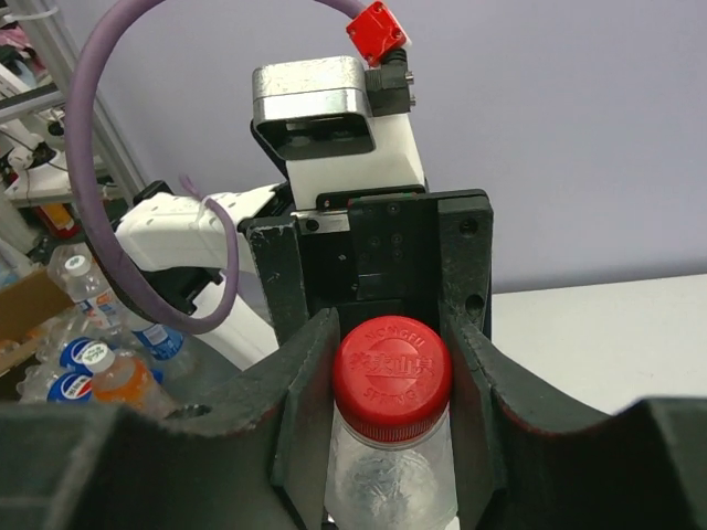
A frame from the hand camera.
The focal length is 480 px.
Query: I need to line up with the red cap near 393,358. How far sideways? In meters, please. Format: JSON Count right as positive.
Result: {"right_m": 0.001}
